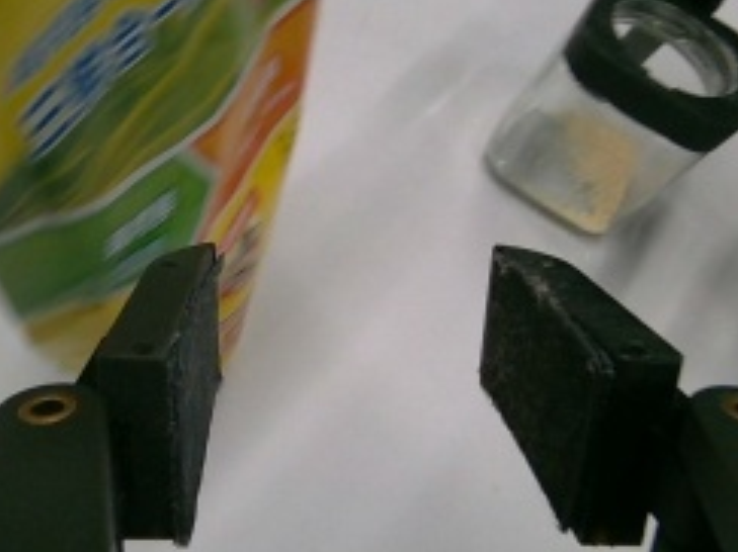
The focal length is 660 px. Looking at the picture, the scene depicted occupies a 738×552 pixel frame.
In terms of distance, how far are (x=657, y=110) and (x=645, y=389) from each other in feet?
0.719

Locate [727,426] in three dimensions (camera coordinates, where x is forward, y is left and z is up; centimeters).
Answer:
(7.1, -3.6, -1.5)

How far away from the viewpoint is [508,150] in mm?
317

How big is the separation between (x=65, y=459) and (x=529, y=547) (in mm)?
217

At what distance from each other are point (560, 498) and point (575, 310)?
0.077ft

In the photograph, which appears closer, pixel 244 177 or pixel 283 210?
pixel 244 177

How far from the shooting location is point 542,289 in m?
0.092

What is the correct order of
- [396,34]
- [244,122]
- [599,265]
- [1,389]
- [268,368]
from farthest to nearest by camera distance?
[396,34] > [599,265] > [268,368] > [1,389] > [244,122]

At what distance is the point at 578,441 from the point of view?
80 millimetres

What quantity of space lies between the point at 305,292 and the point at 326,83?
0.382 ft

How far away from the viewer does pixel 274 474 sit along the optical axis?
21.9cm

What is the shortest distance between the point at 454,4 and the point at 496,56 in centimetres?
4.1

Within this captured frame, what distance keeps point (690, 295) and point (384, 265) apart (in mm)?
160

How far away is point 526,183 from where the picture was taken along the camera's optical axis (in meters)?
0.320

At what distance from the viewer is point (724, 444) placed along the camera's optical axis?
6.8 centimetres

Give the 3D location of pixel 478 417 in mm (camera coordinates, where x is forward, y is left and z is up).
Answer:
(261, -41, -55)

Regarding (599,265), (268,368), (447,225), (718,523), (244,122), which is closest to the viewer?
(718,523)

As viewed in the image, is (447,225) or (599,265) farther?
(599,265)

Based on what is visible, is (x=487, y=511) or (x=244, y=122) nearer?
(x=244, y=122)

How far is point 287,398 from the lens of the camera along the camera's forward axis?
234mm

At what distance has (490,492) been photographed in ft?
0.810

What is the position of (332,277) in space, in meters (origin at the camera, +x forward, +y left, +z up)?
(0.267, 0.015, -0.001)

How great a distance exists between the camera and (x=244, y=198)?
0.162 metres
